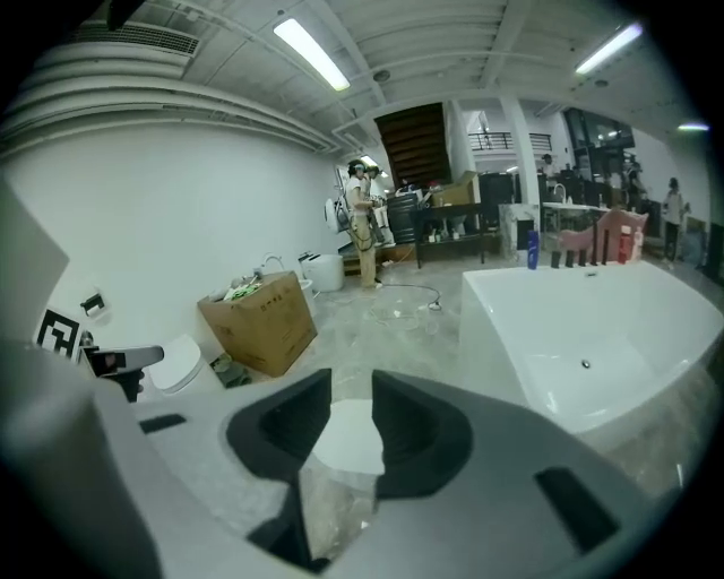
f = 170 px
depth from camera for the spot at (425, 197) Answer: 2.46 meters.
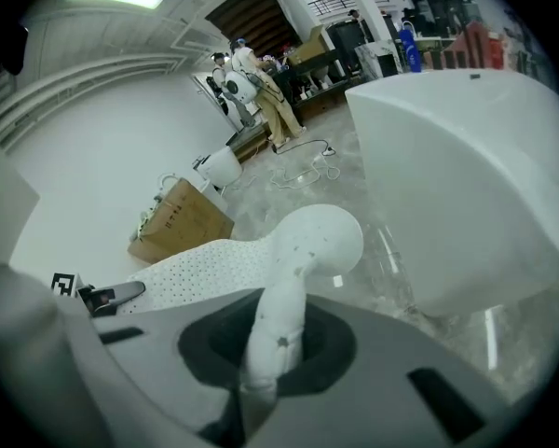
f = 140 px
depth from camera for the spot at (231, 151) Answer: 1.87 meters.
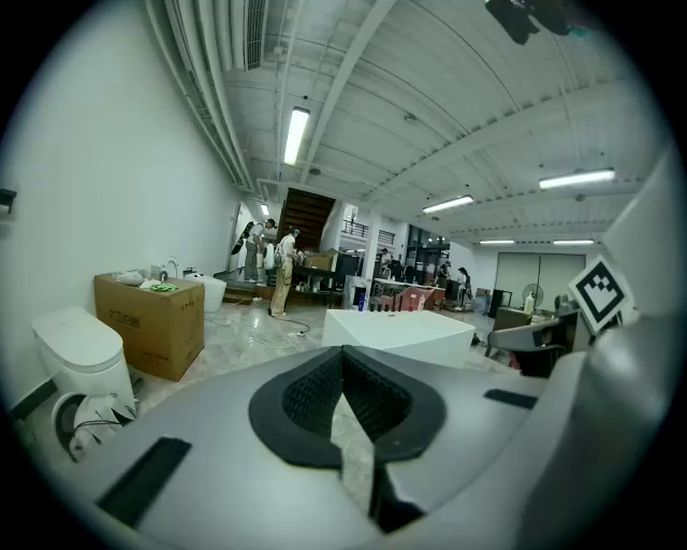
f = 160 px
depth from camera for the spot at (377, 190) Answer: 3.48 meters.
